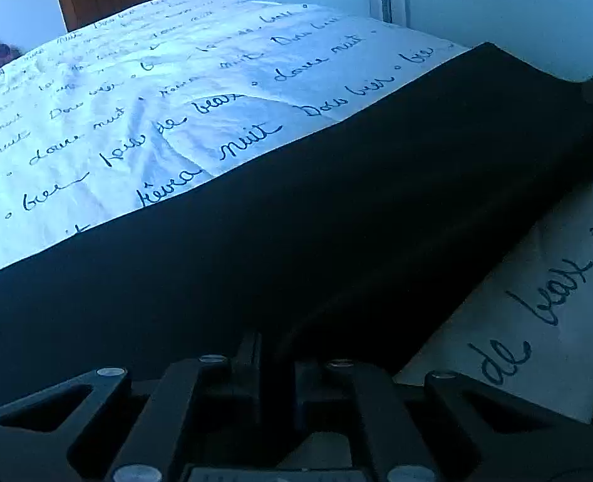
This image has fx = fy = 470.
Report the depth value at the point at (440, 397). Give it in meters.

0.083

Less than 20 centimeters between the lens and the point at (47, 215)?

No.

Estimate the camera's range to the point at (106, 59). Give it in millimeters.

477

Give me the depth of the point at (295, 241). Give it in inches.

7.8

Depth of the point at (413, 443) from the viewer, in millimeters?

69

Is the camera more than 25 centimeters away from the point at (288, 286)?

No.

